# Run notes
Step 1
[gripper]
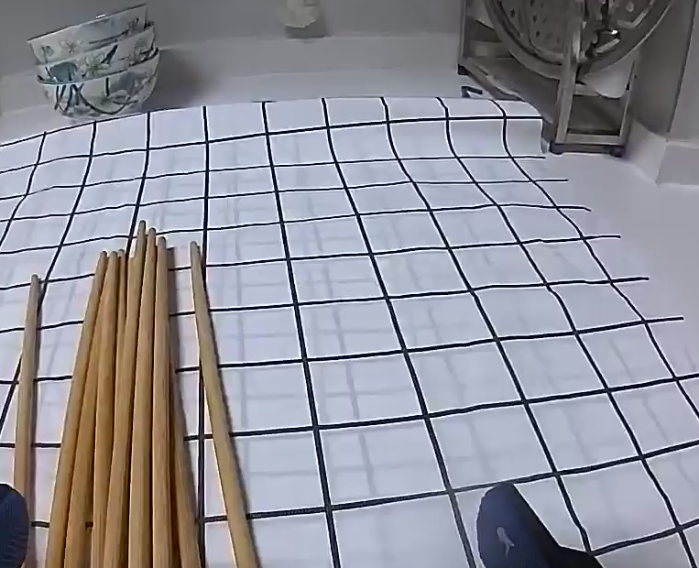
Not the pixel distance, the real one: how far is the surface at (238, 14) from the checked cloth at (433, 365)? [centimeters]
about 46.4 centimetres
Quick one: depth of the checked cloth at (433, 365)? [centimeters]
about 25.8 centimetres
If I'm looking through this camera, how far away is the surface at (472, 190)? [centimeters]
about 38.9 centimetres
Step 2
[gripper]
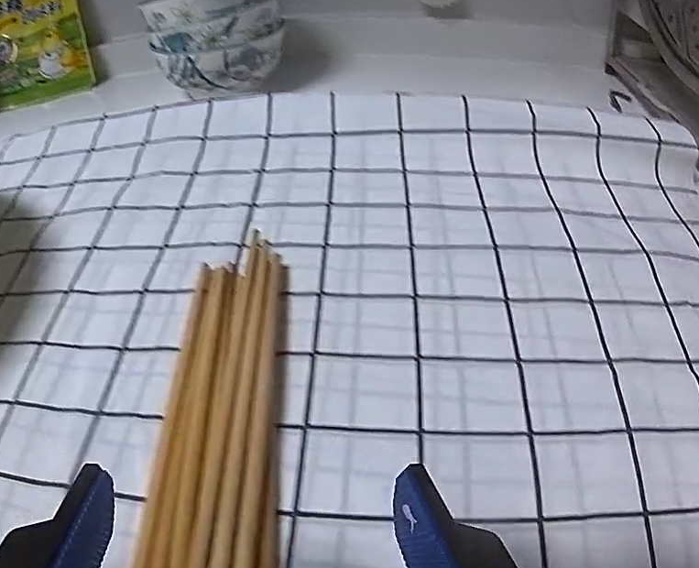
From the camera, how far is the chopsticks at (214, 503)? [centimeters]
about 19.4 centimetres
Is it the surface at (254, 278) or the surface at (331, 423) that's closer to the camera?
the surface at (331, 423)
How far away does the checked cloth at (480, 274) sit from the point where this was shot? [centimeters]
about 29.4 centimetres
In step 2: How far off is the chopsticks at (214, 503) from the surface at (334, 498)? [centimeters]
about 4.6 centimetres
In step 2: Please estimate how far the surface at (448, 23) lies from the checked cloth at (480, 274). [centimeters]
about 34.1 centimetres
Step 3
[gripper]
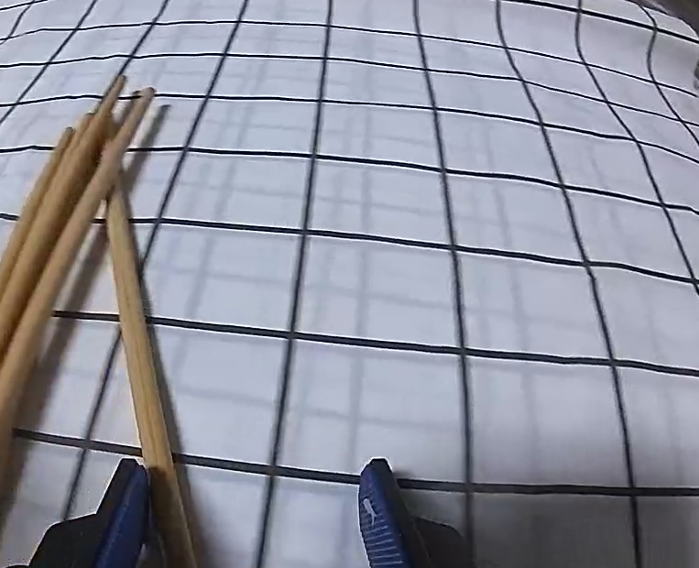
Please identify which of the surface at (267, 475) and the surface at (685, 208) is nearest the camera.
the surface at (267, 475)
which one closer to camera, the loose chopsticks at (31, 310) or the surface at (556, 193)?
the loose chopsticks at (31, 310)
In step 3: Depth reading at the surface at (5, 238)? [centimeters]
about 16.6 centimetres
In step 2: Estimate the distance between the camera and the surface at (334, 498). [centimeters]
about 20.3 centimetres
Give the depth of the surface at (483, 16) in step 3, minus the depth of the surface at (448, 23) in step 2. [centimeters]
-22.9 centimetres
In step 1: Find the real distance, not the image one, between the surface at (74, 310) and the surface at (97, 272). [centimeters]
about 2.7 centimetres
